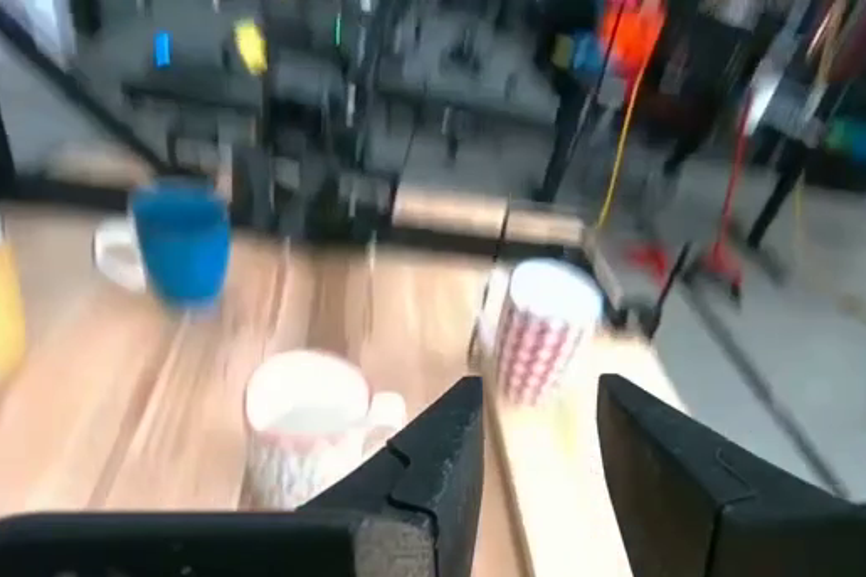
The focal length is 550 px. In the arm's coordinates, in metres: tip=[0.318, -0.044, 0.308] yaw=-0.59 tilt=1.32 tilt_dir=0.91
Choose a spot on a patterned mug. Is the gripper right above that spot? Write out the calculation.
Patterned mug: pixel (320, 421)
Spot straight below the gripper: below the image
Error right in the image ≈ -0.074 m
Error up in the image ≈ 0.173 m
Image right, in the arm's axes = (cos(yaw), sin(yaw)) = (cos(-0.59), sin(-0.59)) = (0.831, -0.556)
Image up, in the arm's axes = (-sin(yaw), cos(yaw)) = (0.556, 0.831)
Move = error right · image right + error up · image up = -0.074 · (0.831, -0.556) + 0.173 · (0.556, 0.831) = (0.035, 0.185) m
Goal = tip + move = (0.318, -0.044) + (0.035, 0.185) = (0.353, 0.141) m
Length of the move = √(0.035² + 0.185²) = 0.188 m
Lined up (within 0.02 m)? 0.188 ≥ 0.02, so no
